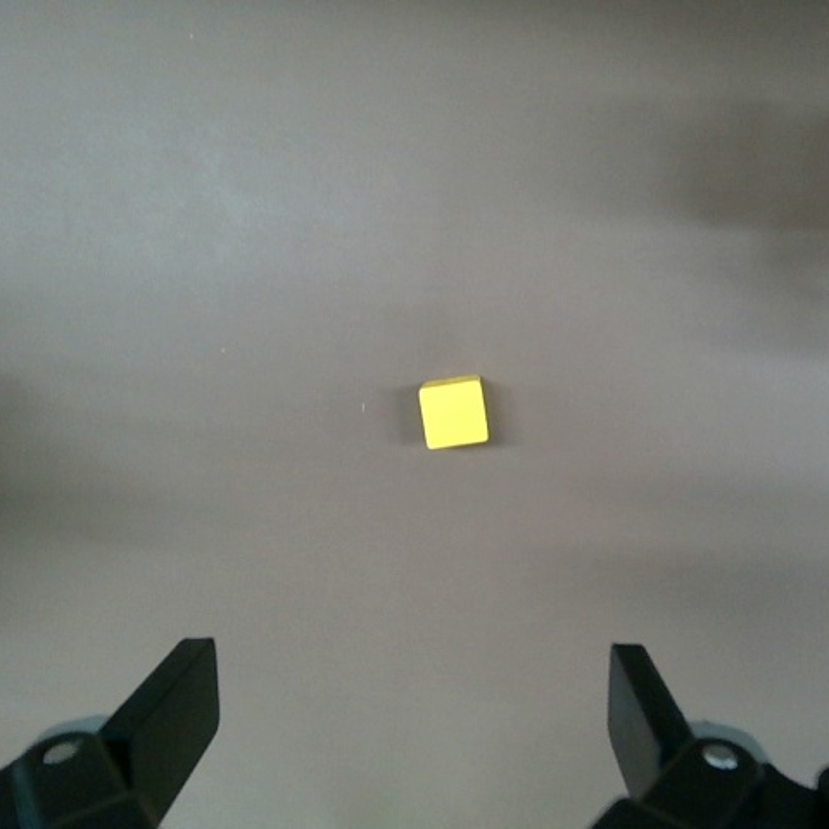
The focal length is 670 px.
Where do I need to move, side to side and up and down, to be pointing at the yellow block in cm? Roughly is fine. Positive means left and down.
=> (-1, -3)
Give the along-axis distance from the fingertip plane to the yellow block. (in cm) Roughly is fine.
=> 37
